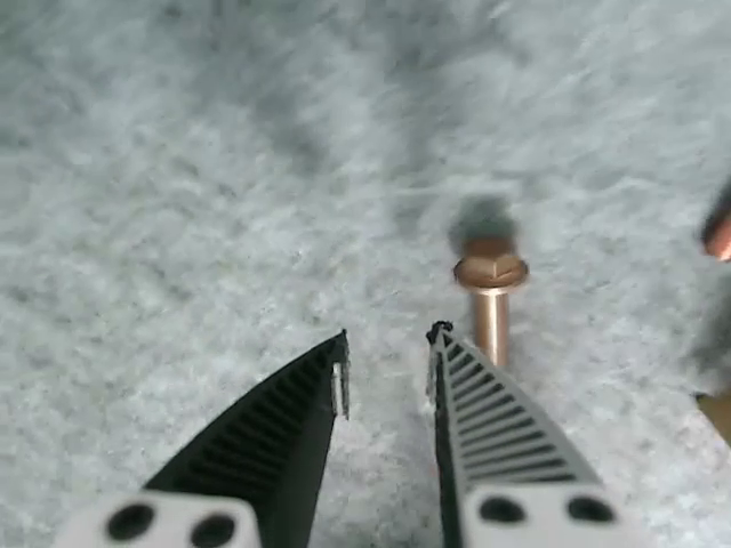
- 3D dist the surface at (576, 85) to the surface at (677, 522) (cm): 17
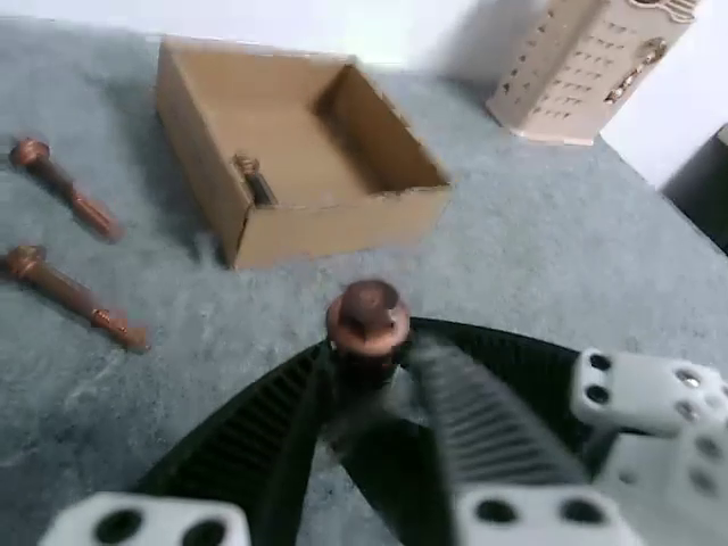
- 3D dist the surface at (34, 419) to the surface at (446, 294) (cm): 22
